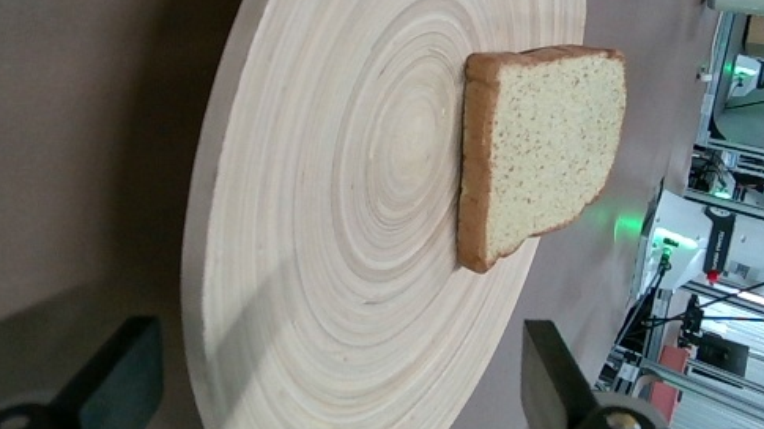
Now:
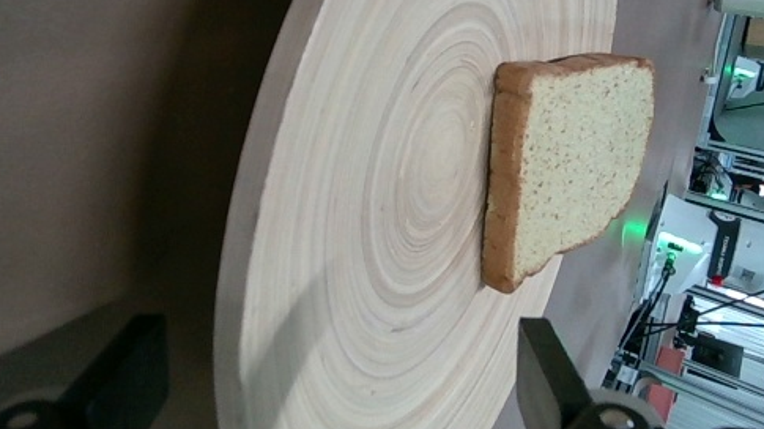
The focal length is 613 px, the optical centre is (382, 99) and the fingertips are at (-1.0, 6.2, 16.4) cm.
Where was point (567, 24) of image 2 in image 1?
[538, 17]
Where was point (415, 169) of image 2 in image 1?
[385, 151]
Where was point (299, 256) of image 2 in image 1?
[266, 224]
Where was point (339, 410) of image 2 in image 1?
[311, 372]
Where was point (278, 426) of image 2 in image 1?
[249, 383]
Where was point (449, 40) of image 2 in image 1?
[416, 30]
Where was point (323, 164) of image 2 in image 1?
[288, 140]
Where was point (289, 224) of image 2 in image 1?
[252, 192]
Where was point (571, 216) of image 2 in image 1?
[543, 201]
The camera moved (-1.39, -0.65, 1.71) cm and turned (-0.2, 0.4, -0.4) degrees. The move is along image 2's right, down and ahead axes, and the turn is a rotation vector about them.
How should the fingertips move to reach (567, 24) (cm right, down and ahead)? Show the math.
Same point in image 1: (538, 17)
Lens distortion: small
Corrected for the turn = (538, 17) rotated by (0.2, -0.4, 0.4) degrees = (534, 16)
Parallax in x = 534 − 567 = -33 px
Pixels from centre = 534 − 382 = 152 px
Depth = (focal length × move right − pixels from centre × move ahead) ÷ parallax = (613 × (-1.39) − 152 × 1.71) ÷ (-33) = (-852.07 − 259.92) ÷ (-33) = -1111.99 ÷ (-33) = 33.7 cm
Right of the camera = (x − centre x) × depth ÷ focal length = (567 − 382) × 33.7 ÷ 613 = 10.2 cm
Down from the camera = (y − centre y) × depth ÷ focal length = (24 − 99) × 33.7 ÷ 613 = -4.1 cm
Offset = (right, down, depth) − fingertips = (10.2, -4.1, 33.7) − (-1.0, 6.2, 16.4) = (11.2, -10.3, 17.3) cm
Is that point where the fingertips would close? no
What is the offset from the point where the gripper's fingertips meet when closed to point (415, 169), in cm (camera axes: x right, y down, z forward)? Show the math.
Same point in image 1: (385, 151)
Lens distortion: small
Corrected for the turn = (385, 151) rotated by (0.2, -0.4, 0.4) degrees = (380, 149)
Parallax in x = 380 − 415 = -35 px
Pixels from centre = 380 − 382 = -2 px
Depth = (focal length × move right − pixels from centre × move ahead) ÷ parallax = (613 × (-1.39) − (-2) × 1.71) ÷ (-35) = (-852.07 − (-3.42)) ÷ (-35) = -848.65 ÷ (-35) = 24.2 cm
Right of the camera = (x − centre x) × depth ÷ focal length = (415 − 382) × 24.2 ÷ 613 = 1.3 cm
Down from the camera = (y − centre y) × depth ÷ focal length = (169 − 99) × 24.2 ÷ 613 = 2.8 cm
Offset = (right, down, depth) − fingertips = (1.3, 2.8, 24.2) − (-1.0, 6.2, 16.4) = (2.3, -3.4, 7.8) cm
Is that point where the fingertips would close? no
